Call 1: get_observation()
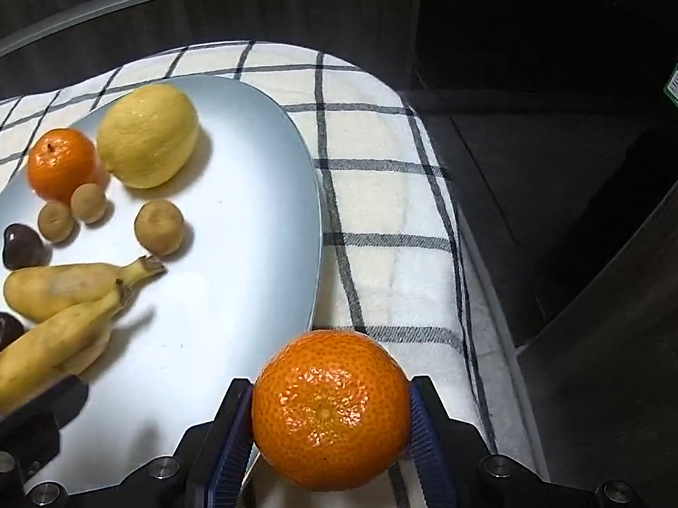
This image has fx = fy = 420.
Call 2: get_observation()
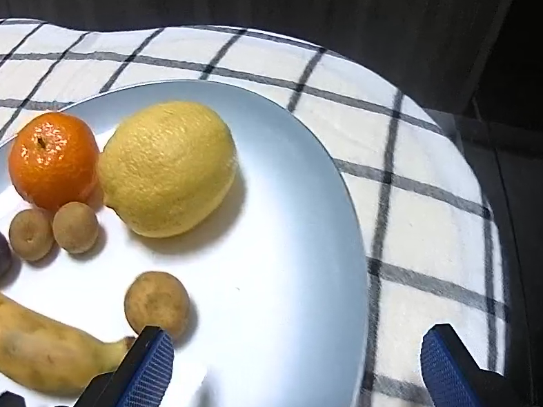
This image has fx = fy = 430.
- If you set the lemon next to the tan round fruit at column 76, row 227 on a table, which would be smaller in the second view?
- the tan round fruit
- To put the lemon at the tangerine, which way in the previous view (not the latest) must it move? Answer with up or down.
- down
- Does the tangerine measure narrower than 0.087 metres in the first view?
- yep
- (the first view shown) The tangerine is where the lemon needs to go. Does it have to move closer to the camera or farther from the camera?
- closer
